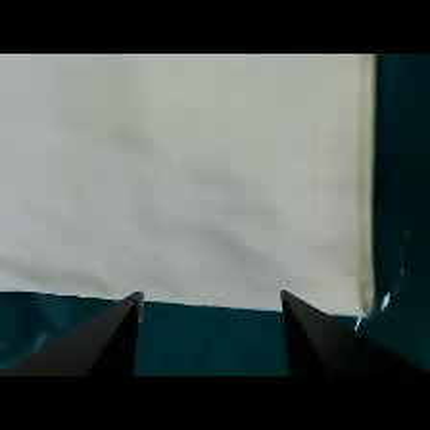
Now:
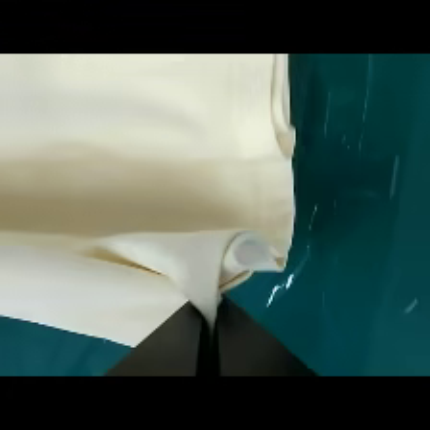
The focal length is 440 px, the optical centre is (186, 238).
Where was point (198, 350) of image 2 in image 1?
on the gripper
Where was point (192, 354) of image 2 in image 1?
on the gripper
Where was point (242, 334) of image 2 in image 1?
on the gripper
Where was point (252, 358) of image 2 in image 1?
on the gripper
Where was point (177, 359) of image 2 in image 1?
on the gripper
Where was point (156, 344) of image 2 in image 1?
on the gripper
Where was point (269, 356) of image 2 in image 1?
on the gripper
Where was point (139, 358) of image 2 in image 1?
on the gripper
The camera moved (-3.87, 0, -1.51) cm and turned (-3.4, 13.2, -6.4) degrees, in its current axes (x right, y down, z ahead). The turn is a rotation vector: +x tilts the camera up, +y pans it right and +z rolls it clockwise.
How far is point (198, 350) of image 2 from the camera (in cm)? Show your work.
Same point in image 1: it moves with the camera, so can't triangulate
Depth: about 11.9 cm
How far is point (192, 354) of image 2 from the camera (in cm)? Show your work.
Same point in image 1: it moves with the camera, so can't triangulate
Depth: about 11.6 cm
